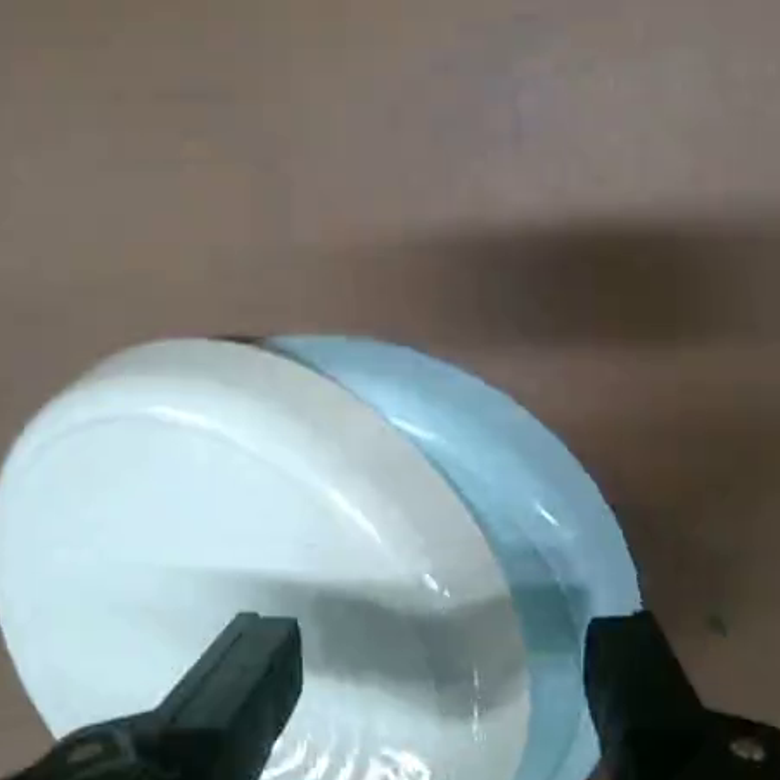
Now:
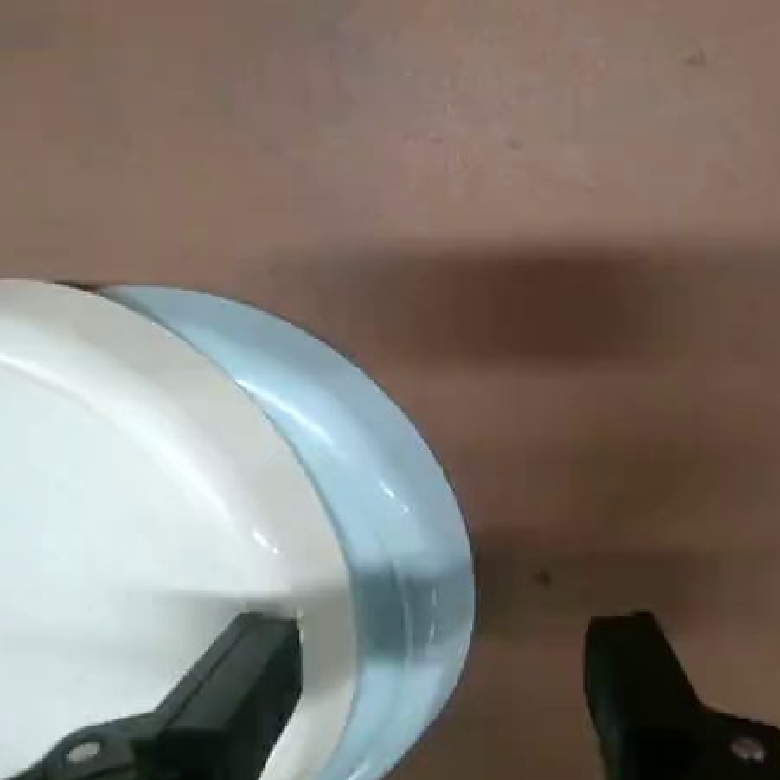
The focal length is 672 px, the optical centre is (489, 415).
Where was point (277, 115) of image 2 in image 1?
[449, 164]
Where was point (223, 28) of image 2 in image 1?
[396, 81]
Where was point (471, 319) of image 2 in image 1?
[646, 365]
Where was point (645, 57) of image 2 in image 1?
out of view
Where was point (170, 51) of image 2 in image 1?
[343, 107]
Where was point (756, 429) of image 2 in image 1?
out of view
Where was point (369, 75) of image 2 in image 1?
[544, 120]
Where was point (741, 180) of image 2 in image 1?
out of view
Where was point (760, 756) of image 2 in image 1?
on the gripper
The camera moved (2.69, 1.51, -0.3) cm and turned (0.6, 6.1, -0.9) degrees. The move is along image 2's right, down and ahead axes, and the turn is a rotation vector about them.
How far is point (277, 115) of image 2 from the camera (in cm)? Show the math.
Same point in image 1: (449, 164)
Lens distortion: small
Corrected for the turn = (449, 164) rotated by (-0.6, -6.1, 0.9) degrees = (381, 168)
Disparity in x = 381 - 277 = 104 px
Pixels from centre = 381 - 489 = -108 px
Depth = (focal length · move right - pixels from centre · move ahead) / disparity = (672 · 2.69 - (-108) · (-0.3)) / 104 = (1807.68 - 32.4) / 104 = 1775.28 / 104 = 17.1 cm
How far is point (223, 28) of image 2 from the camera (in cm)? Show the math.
Same point in image 1: (396, 81)
Lens distortion: small
Corrected for the turn = (396, 81) rotated by (-0.6, -6.1, 0.9) degrees = (328, 81)
Disparity in x = 328 - 223 = 105 px
Pixels from centre = 328 - 489 = -161 px
Depth = (focal length · move right - pixels from centre · move ahead) / disparity = (672 · 2.69 - (-161) · (-0.3)) / 105 = (1807.68 - 48.3) / 105 = 1759.38 / 105 = 16.8 cm
